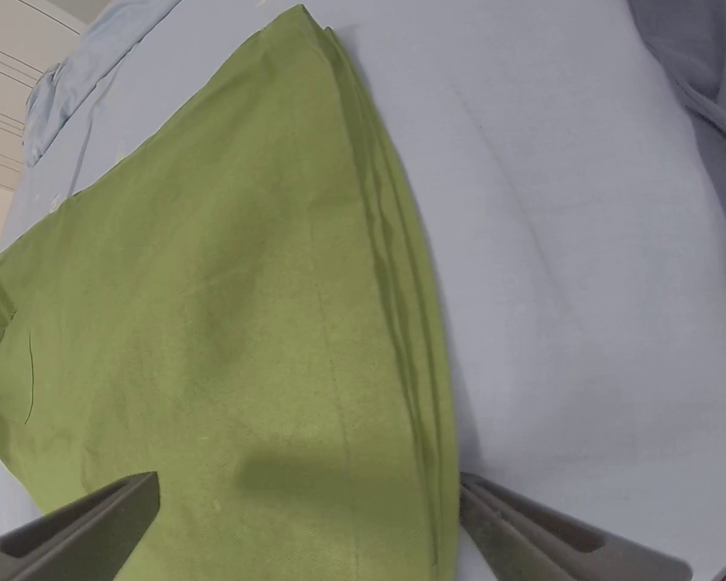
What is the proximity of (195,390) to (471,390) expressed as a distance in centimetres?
9.4

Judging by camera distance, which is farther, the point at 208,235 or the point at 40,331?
the point at 40,331

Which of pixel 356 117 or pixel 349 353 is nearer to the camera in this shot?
pixel 349 353

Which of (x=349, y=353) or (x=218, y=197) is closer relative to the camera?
(x=349, y=353)

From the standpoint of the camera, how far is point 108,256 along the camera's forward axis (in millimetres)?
144

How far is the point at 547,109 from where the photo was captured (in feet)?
0.321

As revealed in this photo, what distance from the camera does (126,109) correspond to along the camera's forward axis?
0.835 ft

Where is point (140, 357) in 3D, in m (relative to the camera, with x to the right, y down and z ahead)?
(-0.093, 0.027, 0.108)

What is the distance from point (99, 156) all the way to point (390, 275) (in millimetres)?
356

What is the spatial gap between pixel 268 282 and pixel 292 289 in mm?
10

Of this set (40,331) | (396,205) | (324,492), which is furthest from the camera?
(40,331)

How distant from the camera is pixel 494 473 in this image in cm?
7.6

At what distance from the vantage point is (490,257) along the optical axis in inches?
3.68

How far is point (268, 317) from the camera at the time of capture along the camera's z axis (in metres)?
0.104

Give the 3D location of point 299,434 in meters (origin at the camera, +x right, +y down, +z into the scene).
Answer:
(-0.018, 0.044, 0.088)

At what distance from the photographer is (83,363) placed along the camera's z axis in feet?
0.435

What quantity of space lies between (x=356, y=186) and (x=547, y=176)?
0.205ft

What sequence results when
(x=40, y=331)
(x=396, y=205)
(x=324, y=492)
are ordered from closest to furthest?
(x=324, y=492) → (x=396, y=205) → (x=40, y=331)

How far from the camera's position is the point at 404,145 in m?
0.114

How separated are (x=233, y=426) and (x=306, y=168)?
0.098m

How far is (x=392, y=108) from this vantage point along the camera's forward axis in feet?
0.395

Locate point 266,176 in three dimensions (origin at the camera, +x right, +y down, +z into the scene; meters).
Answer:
(-0.036, -0.045, 0.116)

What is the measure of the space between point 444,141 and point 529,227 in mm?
43
